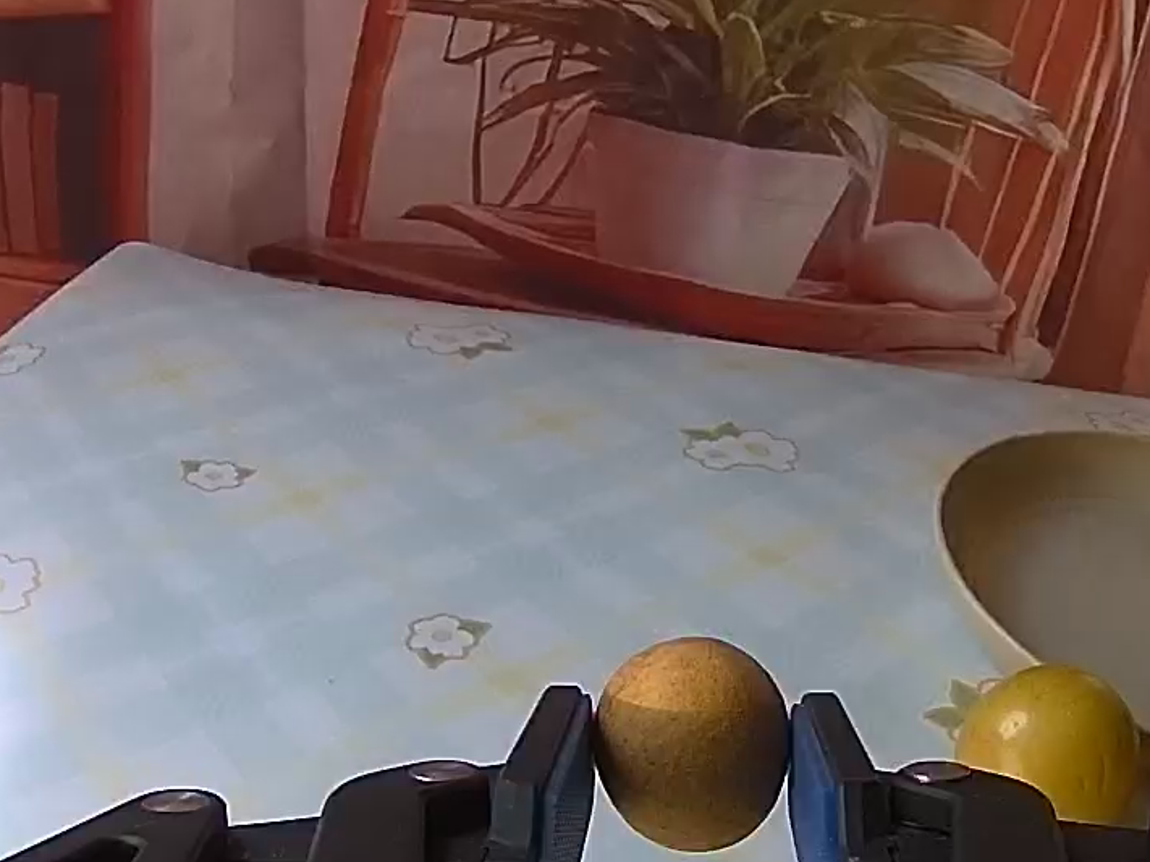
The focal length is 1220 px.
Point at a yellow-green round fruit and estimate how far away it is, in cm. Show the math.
Location: (693, 720)
Edges: (690, 638), (690, 851)
Span in the image = 851 - 638 = 213 px
Actual span ≈ 2.7 cm
Depth = focal length × actual span / span in the image = 1220 × 2.7 / 213 = 15.5 cm
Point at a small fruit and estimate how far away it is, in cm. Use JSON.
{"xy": [1052, 726], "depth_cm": 27.9}
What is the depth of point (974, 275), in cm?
67.0
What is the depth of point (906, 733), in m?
0.331
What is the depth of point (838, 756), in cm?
12.6
